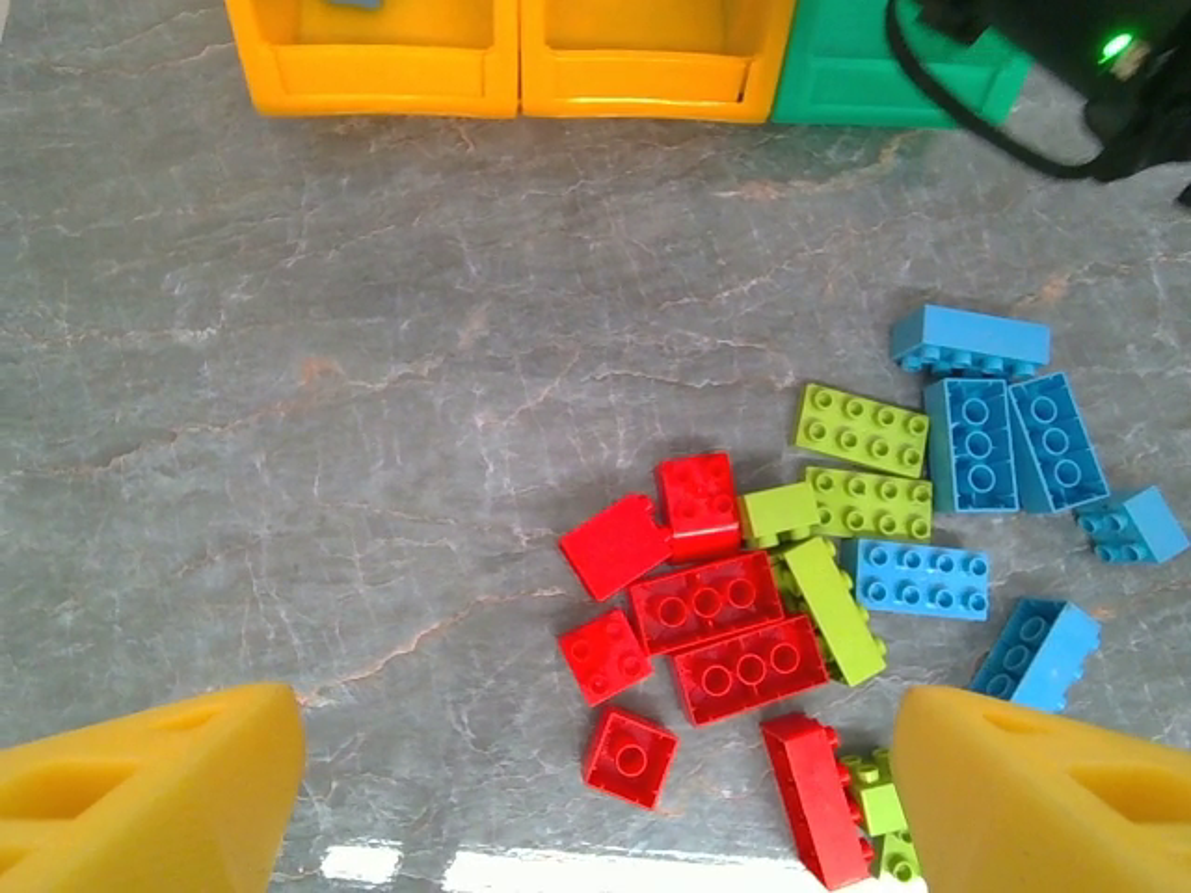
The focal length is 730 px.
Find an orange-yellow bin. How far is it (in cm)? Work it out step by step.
Location: (317, 56)
Edge pixels: (240, 58), (516, 58)
Apparent span = 516 - 240 = 276 px
Physical span ≈ 11.9 cm
Distance from the camera = focal length * physical span / apparent span = 730 * 11.9 / 276 = 31.5 cm
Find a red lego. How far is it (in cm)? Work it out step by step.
Location: (629, 752)
Edge pixels: (590, 741), (667, 772)
Apparent span = sqrt((667 - 590)^2 + (772 - 741)^2) = 83 px
Physical span ≈ 3.6 cm
Distance from the camera = focal length * physical span / apparent span = 730 * 3.6 / 83 = 31.7 cm
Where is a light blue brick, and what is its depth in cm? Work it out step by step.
Location: (970, 445)
Edge pixels: (963, 381), (977, 510)
Apparent span = sqrt((977 - 963)^2 + (510 - 381)^2) = 130 px
Physical span ≈ 6.3 cm
Distance from the camera = focal length * physical span / apparent span = 730 * 6.3 / 130 = 35.4 cm
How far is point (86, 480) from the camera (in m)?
0.325
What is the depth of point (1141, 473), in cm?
37.4
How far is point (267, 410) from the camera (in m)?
0.337
